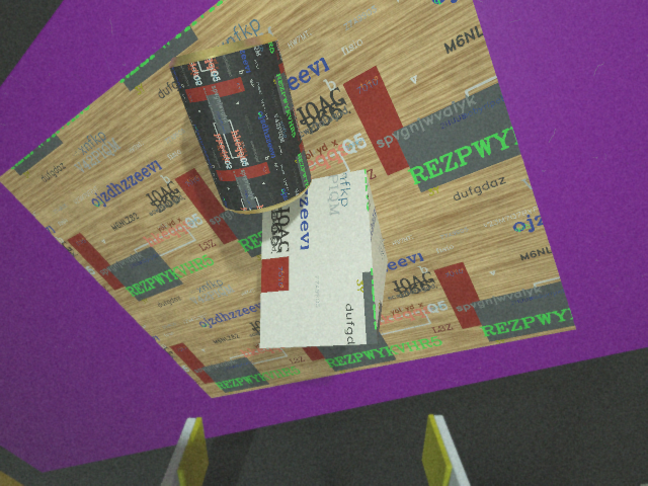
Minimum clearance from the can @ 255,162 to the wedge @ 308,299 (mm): 9
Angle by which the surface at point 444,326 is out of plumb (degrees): 90
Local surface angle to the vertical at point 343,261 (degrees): 42
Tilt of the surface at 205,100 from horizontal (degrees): 7
